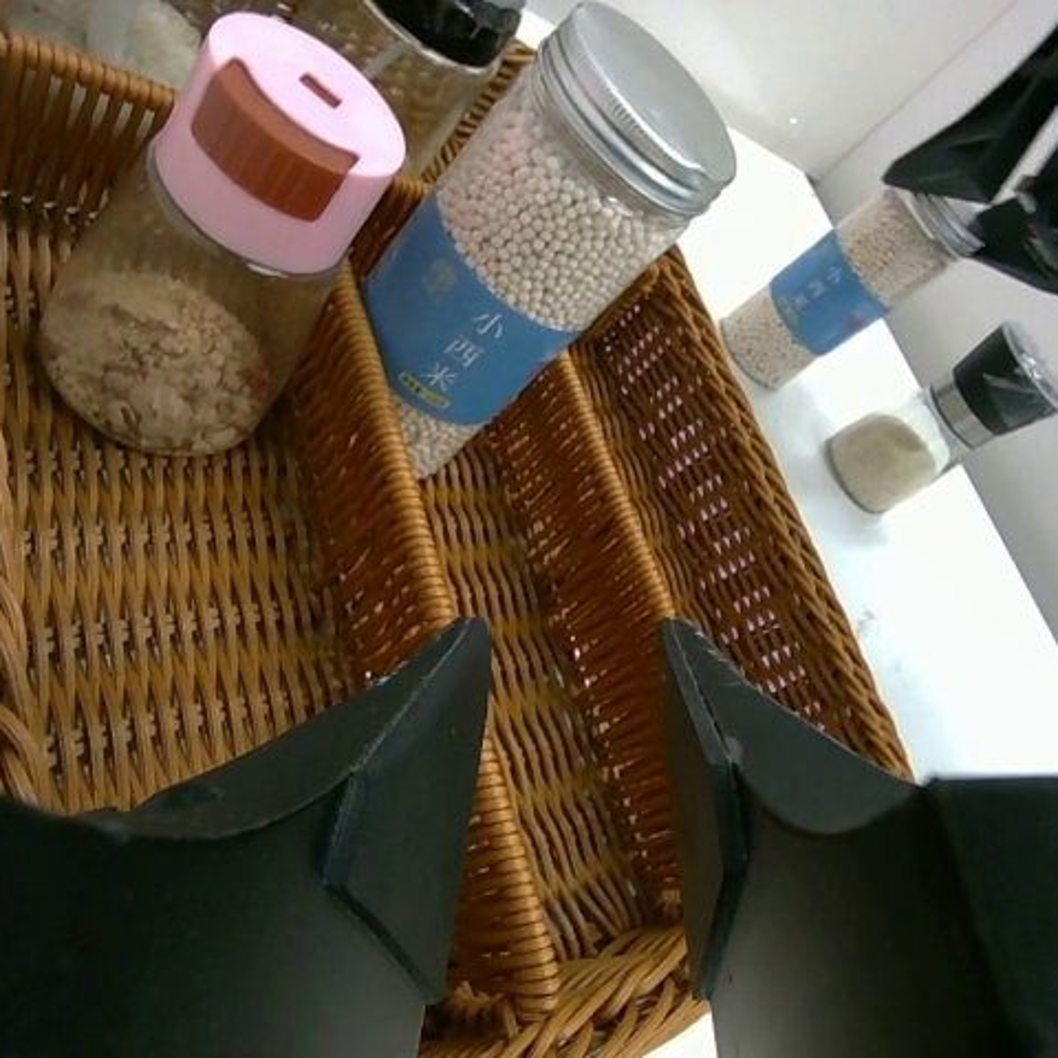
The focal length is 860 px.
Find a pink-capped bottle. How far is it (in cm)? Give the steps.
Position in the image: (184, 307)
Opposite edges: (108, 433), (340, 56)
Apparent span = sqrt((340 - 108)^2 + (433 - 56)^2) = 443 px
Actual span ≈ 11.5 cm
Distance from the camera = focal length * actual span / apparent span = 860 * 11.5 / 443 = 22.3 cm
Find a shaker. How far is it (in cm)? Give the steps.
Position in the image: (884, 457)
Opposite edges: (842, 487), (1042, 361)
Apparent span = sqrt((1042 - 842)^2 + (487 - 361)^2) = 236 px
Actual span ≈ 13.4 cm
Distance from the camera = focal length * actual span / apparent span = 860 * 13.4 / 236 = 48.8 cm
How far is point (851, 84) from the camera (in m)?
0.80
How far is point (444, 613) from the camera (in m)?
0.22
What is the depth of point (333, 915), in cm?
6.9
